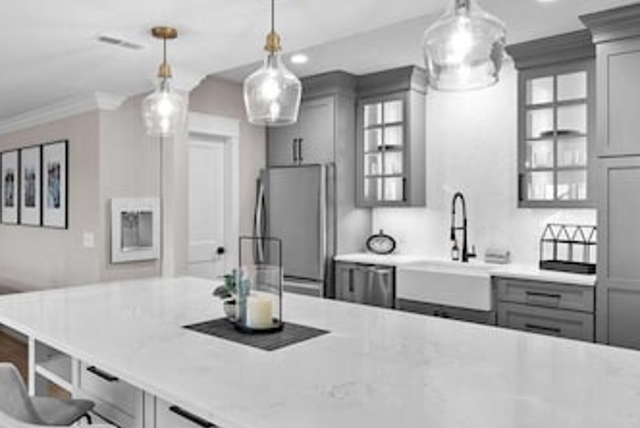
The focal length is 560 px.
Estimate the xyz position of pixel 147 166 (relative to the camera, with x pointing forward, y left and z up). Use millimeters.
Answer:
(4436, 1417, 386)

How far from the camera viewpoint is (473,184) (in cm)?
454

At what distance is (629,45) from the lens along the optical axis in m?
3.27

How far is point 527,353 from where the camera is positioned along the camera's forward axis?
5.46ft

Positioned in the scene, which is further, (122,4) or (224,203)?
(224,203)

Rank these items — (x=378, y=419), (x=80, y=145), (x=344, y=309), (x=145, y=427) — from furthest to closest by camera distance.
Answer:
(x=80, y=145), (x=344, y=309), (x=145, y=427), (x=378, y=419)

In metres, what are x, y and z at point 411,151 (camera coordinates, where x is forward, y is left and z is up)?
(4.58, -0.73, 0.51)

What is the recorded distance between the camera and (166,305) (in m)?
2.33

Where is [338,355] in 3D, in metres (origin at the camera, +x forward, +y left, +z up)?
(1.61, -0.05, -0.41)

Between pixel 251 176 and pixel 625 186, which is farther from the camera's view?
pixel 251 176

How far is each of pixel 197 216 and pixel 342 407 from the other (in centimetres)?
379

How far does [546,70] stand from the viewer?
12.7 feet

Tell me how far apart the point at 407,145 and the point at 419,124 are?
23 centimetres

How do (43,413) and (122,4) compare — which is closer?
(43,413)

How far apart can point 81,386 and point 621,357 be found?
1886 mm

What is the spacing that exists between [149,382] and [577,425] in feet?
3.17

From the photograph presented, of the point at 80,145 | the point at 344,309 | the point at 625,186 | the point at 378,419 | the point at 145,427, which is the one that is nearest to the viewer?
the point at 378,419

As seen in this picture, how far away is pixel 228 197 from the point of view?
16.3 ft

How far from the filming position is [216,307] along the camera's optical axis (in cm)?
231

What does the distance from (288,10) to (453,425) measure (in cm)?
190

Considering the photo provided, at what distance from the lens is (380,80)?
15.4ft

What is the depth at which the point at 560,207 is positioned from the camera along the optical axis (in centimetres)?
385

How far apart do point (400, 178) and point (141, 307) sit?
2.85 meters
